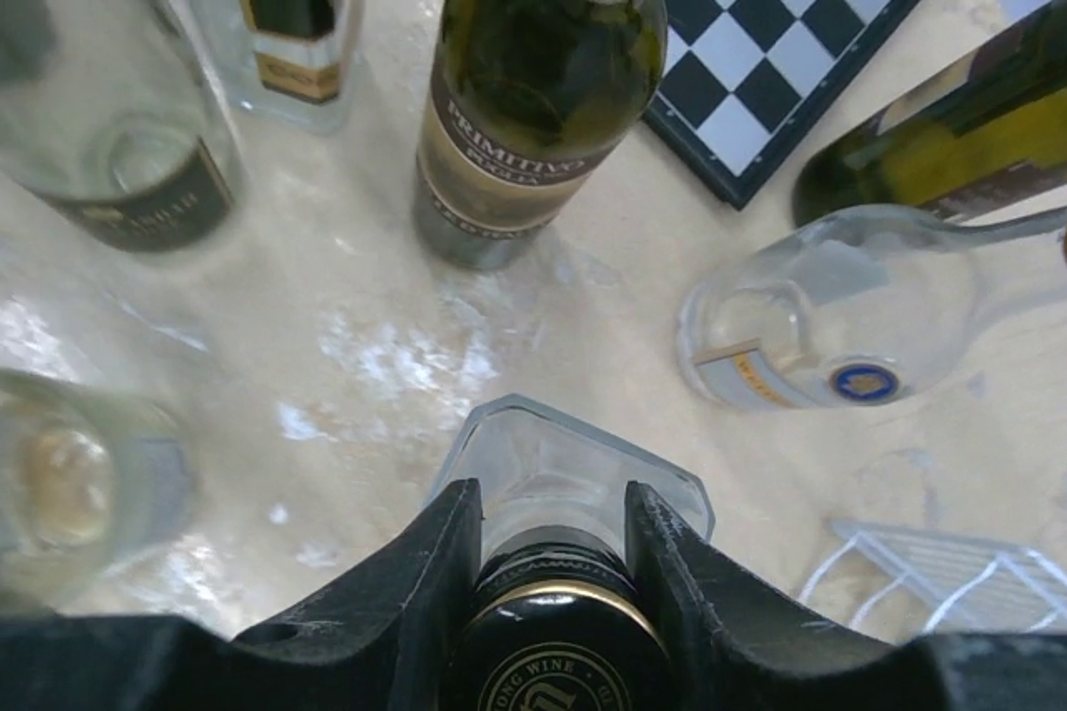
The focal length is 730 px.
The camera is 40.0 cm above the tabletop.
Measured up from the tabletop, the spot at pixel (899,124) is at 10.2 cm.
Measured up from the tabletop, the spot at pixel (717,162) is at 2.0 cm.
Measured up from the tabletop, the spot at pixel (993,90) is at 15.6 cm.
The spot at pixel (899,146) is 10.1 cm above the tabletop.
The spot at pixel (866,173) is 7.3 cm above the tabletop.
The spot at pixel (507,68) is 19.4 cm above the tabletop.
